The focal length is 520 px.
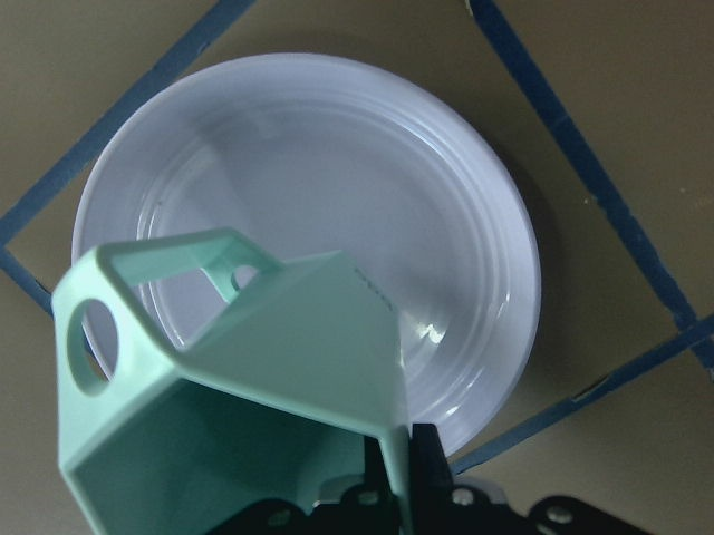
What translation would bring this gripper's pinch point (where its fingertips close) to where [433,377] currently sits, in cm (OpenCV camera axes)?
(2.3, -0.5, 9.0)

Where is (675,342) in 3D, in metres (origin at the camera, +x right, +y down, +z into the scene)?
(0.150, 0.035, 0.245)

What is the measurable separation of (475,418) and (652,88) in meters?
0.158

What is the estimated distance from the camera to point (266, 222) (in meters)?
0.234

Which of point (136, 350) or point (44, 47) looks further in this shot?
point (44, 47)

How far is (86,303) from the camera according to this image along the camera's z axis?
0.148 meters

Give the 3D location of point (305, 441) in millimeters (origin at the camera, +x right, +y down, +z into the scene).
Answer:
(-20, 63, 189)

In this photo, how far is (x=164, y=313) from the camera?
24.8 centimetres

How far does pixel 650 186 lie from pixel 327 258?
0.467 ft

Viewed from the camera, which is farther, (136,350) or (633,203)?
(633,203)

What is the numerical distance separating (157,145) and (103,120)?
0.035 meters

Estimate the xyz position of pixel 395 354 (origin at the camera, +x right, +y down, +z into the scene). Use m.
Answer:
(0.013, 0.032, 0.193)

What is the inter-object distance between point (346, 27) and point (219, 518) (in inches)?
7.30

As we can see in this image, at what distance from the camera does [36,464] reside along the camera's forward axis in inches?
11.73

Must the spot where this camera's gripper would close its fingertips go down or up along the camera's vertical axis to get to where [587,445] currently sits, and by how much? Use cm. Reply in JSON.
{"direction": "down", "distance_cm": 3.4}

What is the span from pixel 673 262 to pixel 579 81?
0.304ft

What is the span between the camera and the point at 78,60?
8.61 inches

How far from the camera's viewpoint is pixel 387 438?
0.134 m

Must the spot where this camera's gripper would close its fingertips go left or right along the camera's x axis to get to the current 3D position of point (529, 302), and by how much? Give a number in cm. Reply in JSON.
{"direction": "right", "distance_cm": 5.8}

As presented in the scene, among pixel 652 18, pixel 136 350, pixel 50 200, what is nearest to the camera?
pixel 136 350

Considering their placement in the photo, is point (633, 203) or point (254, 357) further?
point (633, 203)

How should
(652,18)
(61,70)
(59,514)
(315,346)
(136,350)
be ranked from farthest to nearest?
(59,514)
(61,70)
(652,18)
(315,346)
(136,350)

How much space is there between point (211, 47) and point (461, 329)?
0.538ft

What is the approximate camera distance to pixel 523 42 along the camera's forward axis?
0.673 feet

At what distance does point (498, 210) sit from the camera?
0.209 meters

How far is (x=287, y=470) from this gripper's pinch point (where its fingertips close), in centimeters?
4.6

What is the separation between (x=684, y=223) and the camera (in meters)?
0.226
